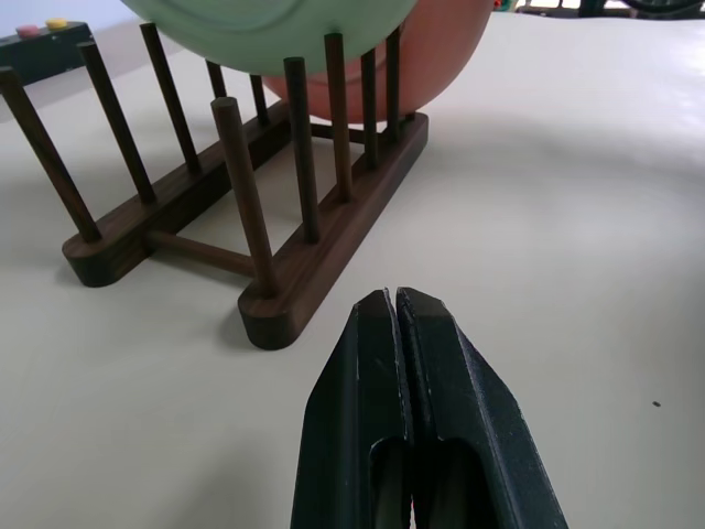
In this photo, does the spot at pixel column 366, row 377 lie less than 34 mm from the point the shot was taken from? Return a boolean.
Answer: False
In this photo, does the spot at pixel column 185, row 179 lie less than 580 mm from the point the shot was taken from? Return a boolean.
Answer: True
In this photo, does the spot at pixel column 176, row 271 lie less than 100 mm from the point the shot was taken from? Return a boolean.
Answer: False
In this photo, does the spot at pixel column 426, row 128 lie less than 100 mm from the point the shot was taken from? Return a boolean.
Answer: False
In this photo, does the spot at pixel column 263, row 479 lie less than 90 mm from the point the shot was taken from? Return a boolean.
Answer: False
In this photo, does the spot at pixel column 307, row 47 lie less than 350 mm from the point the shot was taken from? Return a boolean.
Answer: True
